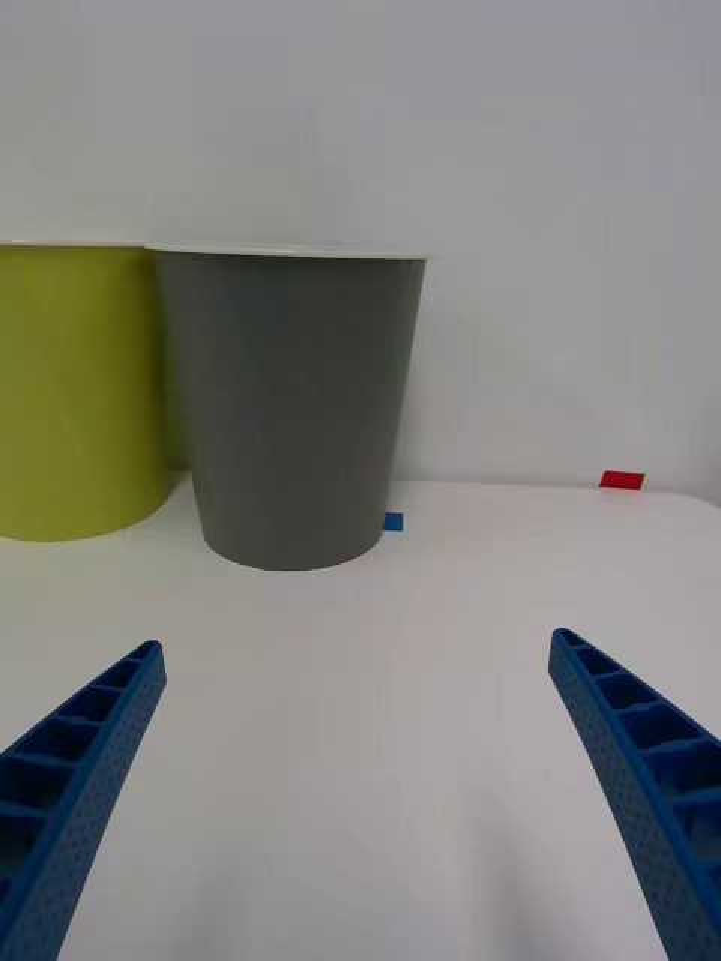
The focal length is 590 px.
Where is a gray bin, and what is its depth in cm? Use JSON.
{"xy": [293, 406], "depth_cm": 39.4}
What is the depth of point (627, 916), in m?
0.225
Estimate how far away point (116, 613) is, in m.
0.395
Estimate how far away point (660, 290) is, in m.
0.559
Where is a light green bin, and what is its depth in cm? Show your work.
Position in the image: (74, 391)
Opposite edges: (91, 247), (91, 536)
Span in pixels = 536 - 247 = 289 px
True span ~ 22.9 cm
Depth = focal length * true span / span in pixels = 590 * 22.9 / 289 = 46.8 cm
